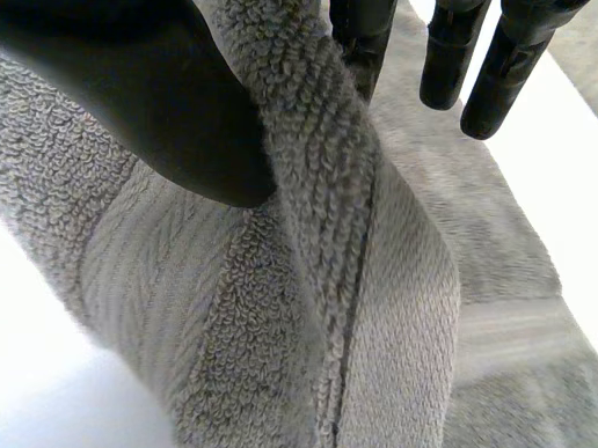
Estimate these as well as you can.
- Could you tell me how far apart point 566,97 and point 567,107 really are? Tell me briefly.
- The Euclidean distance from point 566,97 to point 567,107 measures 26 millimetres.
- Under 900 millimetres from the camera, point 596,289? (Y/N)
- Y
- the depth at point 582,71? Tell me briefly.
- In this image, the depth of point 582,71 is roughly 605 millimetres.
